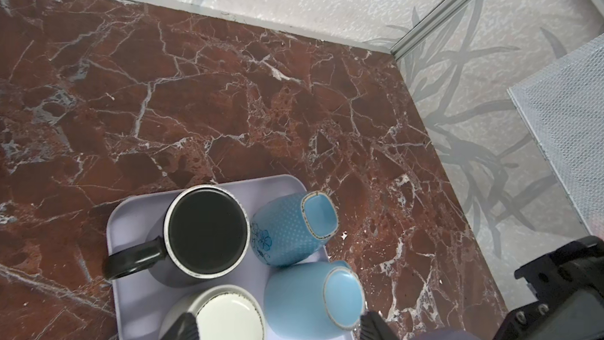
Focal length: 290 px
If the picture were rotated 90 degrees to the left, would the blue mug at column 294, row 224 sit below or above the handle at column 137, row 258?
above
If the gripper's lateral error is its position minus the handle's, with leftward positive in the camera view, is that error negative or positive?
negative
